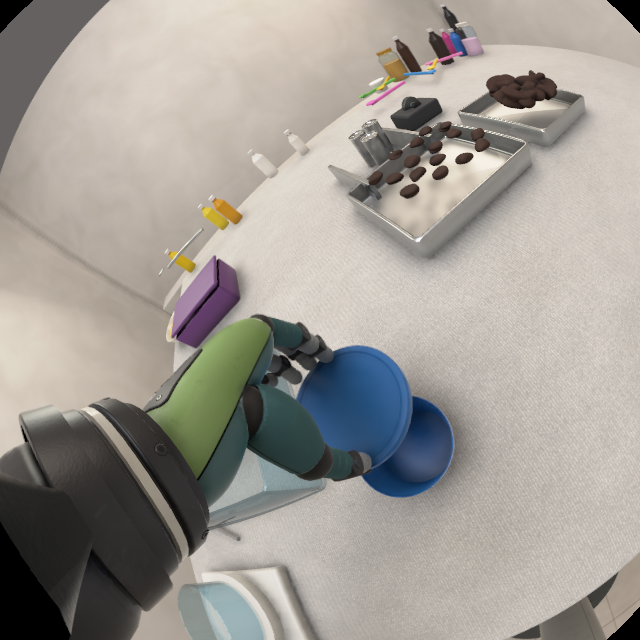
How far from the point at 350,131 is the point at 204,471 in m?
1.036

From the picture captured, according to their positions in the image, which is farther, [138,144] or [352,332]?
[138,144]

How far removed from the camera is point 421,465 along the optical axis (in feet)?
0.778

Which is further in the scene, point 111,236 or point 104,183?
point 111,236

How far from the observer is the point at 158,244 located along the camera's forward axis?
1.808m

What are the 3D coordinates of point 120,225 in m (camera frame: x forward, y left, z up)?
(1.558, 1.610, 0.763)

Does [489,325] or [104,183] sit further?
[104,183]

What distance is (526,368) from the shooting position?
212mm

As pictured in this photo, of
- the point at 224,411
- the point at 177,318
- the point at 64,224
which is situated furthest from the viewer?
the point at 64,224

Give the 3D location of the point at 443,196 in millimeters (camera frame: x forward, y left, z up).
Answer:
(377, -213, 213)

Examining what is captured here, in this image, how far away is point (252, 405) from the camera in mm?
91

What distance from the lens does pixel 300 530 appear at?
0.905 ft

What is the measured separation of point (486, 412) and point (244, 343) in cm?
25.2

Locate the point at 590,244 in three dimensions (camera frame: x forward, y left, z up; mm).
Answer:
(193, -351, 98)

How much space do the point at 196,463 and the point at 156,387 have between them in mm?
1998

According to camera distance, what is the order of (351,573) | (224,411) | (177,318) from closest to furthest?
(224,411) < (351,573) < (177,318)

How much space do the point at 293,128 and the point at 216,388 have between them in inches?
83.69

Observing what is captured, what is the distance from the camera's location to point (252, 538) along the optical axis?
30.7 centimetres

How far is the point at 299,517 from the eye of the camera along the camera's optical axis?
288 mm

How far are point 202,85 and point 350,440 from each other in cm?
214.3

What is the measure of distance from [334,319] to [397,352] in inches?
5.05

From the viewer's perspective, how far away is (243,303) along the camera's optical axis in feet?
2.060

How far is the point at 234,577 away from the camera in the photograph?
242 mm
